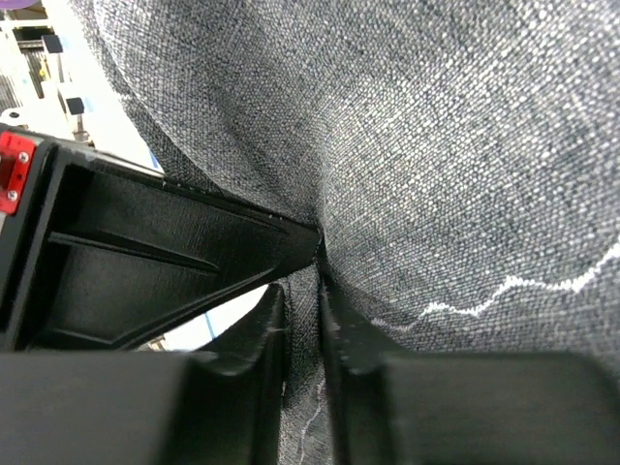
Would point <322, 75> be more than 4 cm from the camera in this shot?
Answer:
Yes
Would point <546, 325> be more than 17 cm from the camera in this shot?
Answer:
No
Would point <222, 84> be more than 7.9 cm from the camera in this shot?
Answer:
Yes
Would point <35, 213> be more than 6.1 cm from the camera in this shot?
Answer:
Yes
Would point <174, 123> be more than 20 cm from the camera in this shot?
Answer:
No
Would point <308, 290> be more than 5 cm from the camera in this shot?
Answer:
Yes
